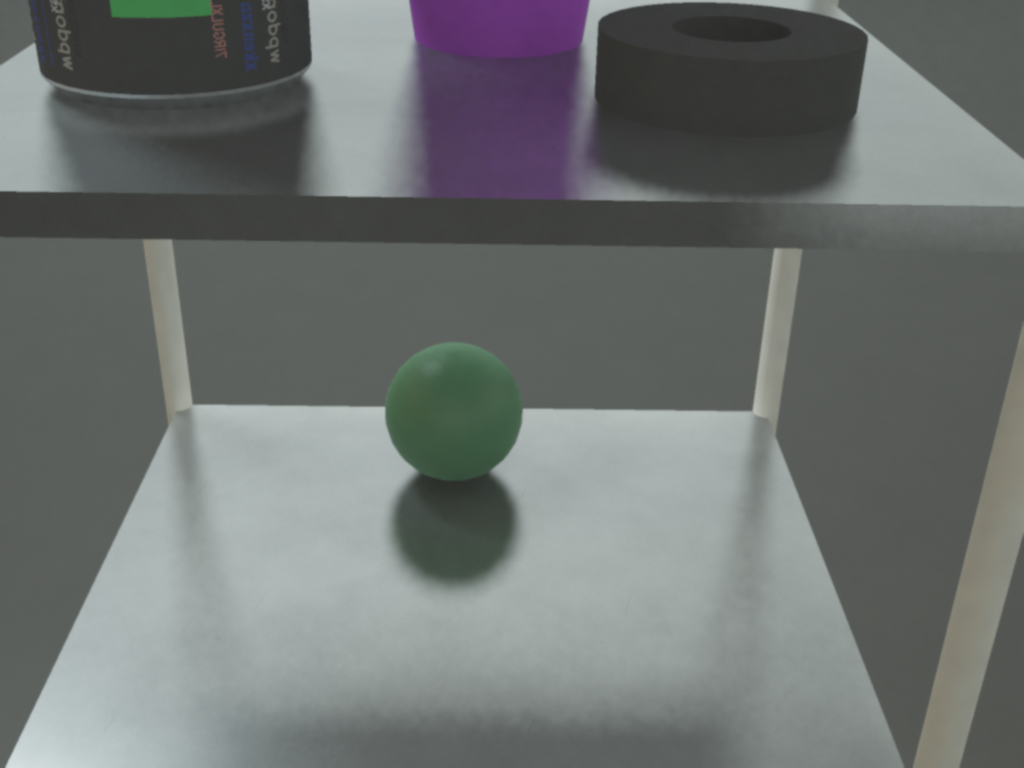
width (the ball) - 5 centimetres.
